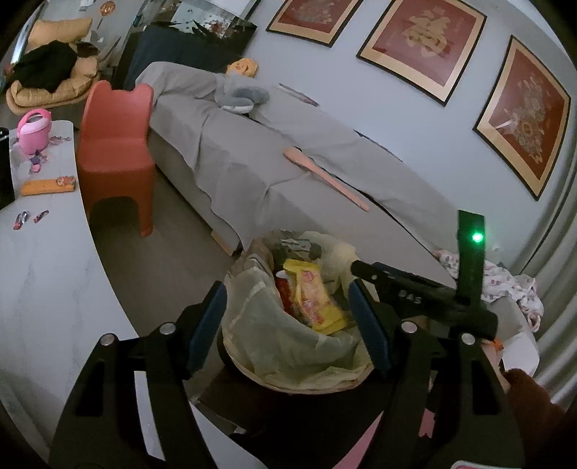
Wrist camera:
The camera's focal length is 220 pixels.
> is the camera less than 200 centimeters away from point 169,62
Yes.
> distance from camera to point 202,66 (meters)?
1.328 meters.
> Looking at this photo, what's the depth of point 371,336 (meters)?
0.083 meters.
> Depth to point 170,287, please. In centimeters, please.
70.2 centimeters.
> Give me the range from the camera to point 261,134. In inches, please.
41.3 inches.
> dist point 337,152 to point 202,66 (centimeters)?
131.2 centimeters.
